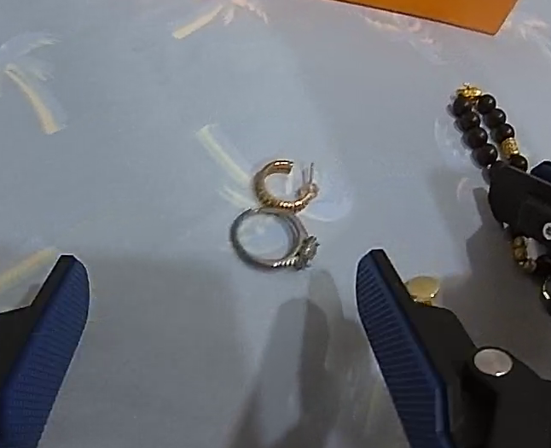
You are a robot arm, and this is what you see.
Input: Find the distance between the surface at (374, 385) and the camera. (in cm) Digits only.
Output: 13.7
Input: How long would a straight line from the surface at (161, 265) to the surface at (84, 116) be (cm)? Digits only.
Output: 5.8
Input: How far back from the lens is the surface at (232, 357) (cm)? Digits only.
Output: 13.2
Input: Which is farther away in this picture, the surface at (214, 74) or the surface at (161, 265)?
Output: surface at (214, 74)
Input: How far away does the surface at (84, 116) sit from the point where this was shot (cm)? Digits only.
Output: 15.9
Input: how far away is the surface at (164, 176) from the camera in this shot
(in cm) Digits only.
Output: 15.5
